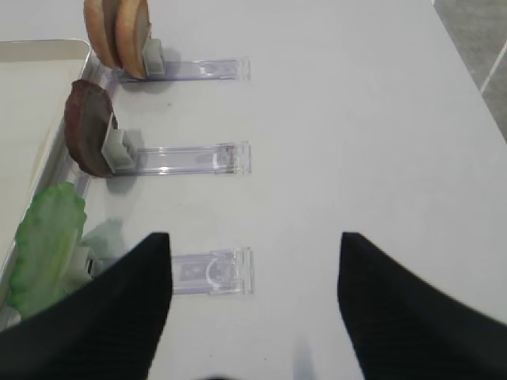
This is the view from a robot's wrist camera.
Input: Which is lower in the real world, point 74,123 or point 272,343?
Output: point 272,343
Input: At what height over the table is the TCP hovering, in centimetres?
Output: 20.2
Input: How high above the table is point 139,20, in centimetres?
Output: 7.9
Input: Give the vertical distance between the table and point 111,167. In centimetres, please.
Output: 1.8
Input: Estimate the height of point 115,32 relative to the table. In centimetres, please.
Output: 7.8
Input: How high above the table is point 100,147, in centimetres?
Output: 4.7
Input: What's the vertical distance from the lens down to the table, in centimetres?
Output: 31.5
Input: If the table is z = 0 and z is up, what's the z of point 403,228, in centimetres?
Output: 0.0
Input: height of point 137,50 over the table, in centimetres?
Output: 5.8
